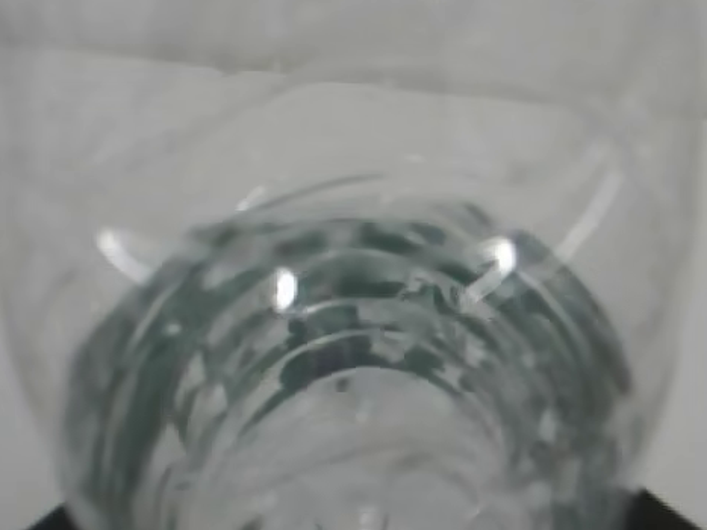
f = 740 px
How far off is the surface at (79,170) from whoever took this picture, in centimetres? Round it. 40 centimetres.
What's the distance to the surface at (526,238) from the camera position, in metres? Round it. 0.36 metres.
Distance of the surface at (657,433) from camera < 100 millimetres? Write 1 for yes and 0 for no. 0
